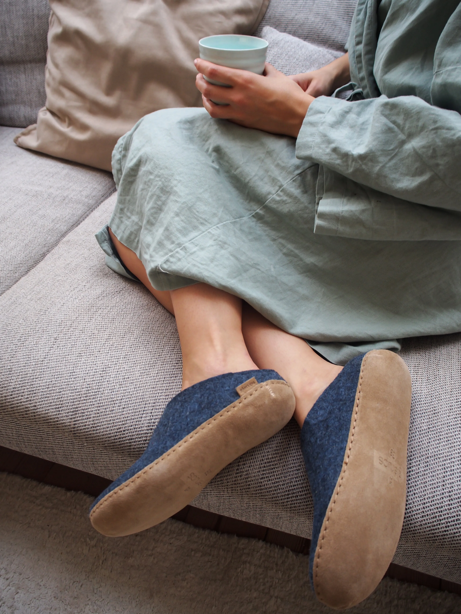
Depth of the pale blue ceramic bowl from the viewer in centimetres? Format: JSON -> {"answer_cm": 68.0}
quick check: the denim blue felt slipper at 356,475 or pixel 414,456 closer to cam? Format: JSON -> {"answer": "denim blue felt slipper at 356,475"}
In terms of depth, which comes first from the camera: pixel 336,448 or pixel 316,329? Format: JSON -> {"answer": "pixel 336,448"}
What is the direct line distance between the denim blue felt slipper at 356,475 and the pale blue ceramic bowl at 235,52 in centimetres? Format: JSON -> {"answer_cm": 50.7}
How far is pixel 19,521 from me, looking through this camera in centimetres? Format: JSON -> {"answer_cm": 91.1}
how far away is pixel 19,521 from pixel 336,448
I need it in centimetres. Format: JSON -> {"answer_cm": 59.0}
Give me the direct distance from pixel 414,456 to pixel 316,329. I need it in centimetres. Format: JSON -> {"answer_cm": 18.9}
